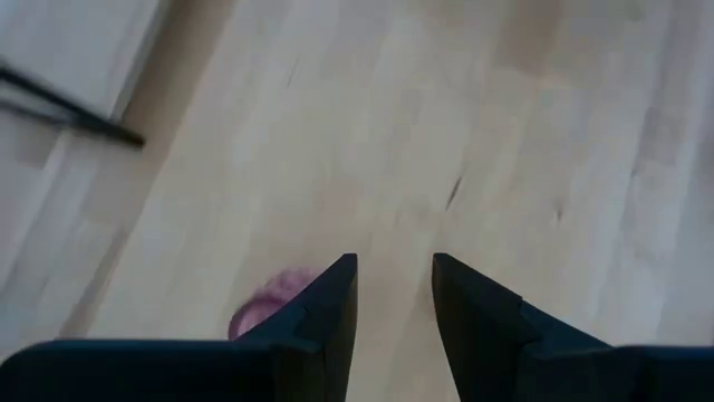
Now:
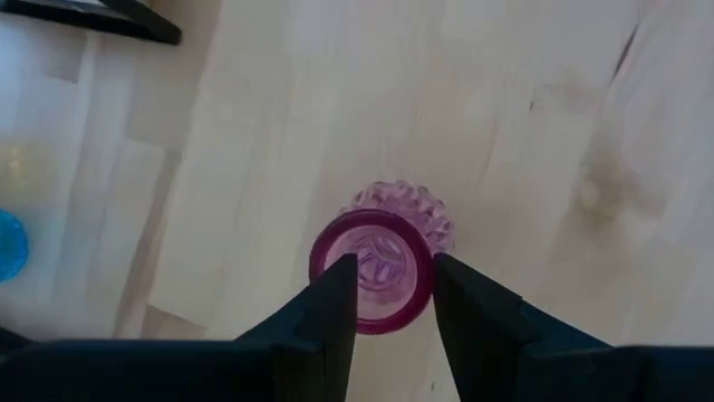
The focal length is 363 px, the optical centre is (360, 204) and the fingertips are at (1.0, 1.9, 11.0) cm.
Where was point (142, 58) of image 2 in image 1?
[105, 158]
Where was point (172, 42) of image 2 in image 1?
[135, 149]
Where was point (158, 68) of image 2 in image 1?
[120, 167]
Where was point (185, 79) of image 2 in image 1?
[143, 177]
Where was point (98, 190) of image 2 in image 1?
[44, 261]
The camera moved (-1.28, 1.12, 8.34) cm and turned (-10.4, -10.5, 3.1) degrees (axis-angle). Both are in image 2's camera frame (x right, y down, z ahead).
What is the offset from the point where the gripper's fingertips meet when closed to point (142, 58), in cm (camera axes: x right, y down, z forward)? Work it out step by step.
Same point in image 1: (105, 158)
Lens distortion: small
Corrected for the turn = (105, 158) rotated by (10.4, 10.5, -3.1) degrees = (184, 109)
Shift in y = 109 - 58 = 51 px
Pixels from centre = 109 - 204 = -95 px
Depth = (focal length × move down - pixels from centre × move ahead) / shift = (363 × 1.12 - (-95) × 8.34) / 51 = (406.56 - (-792.3)) / 51 = 1198.86 / 51 = 23.5 cm
Right of the camera ≈ -14.3 cm
Down from the camera ≈ -9.6 cm
From the fingertips = (right, down, depth) - fingertips = (-14.3, -9.6, 23.5) - (1.0, 1.9, 11.0) = (-15.3, -11.5, 12.5) cm
Would closing now pinch that exact spot? no
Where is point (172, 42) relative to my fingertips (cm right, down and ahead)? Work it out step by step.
Same point in image 1: (135, 149)
Lens distortion: small
Corrected for the turn = (135, 149) rotated by (10.4, 10.5, -3.1) degrees = (208, 97)
Shift in y = 97 - 42 = 55 px
Pixels from centre = 97 - 204 = -107 px
Depth = (focal length × move down - pixels from centre × move ahead) / shift = (363 × 1.12 - (-107) × 8.34) / 55 = (406.56 - (-892.38)) / 55 = 1298.94 / 55 = 23.6 cm
Right of the camera ≈ -12.4 cm
Down from the camera ≈ -10.7 cm
From the fingertips = (right, down, depth) - fingertips = (-12.4, -10.7, 23.6) - (1.0, 1.9, 11.0) = (-13.4, -12.6, 12.6) cm
Would closing now pinch that exact spot? no
